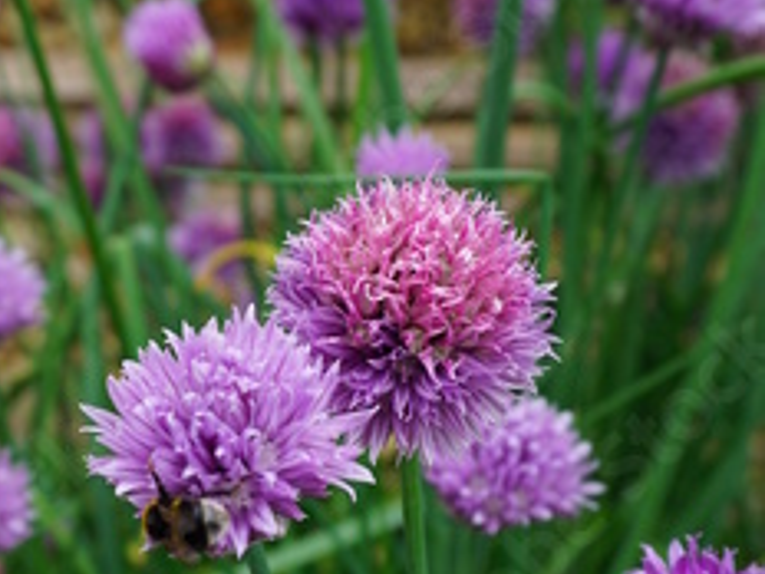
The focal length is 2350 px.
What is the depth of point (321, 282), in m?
0.302
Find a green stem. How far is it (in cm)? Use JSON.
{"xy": [24, 8], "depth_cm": 39.9}
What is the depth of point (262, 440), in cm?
29.6
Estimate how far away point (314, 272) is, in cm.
30.2
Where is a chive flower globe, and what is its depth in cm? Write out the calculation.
Location: (417, 311)
Endpoints: (331, 209), (502, 414)
Size in the image = √((502 − 331)² + (414 − 209)²) = 267 px
True size ≈ 3.4 cm
Depth = focal length × true size / size in the image = 2350 × 3.4 / 267 = 29.9 cm
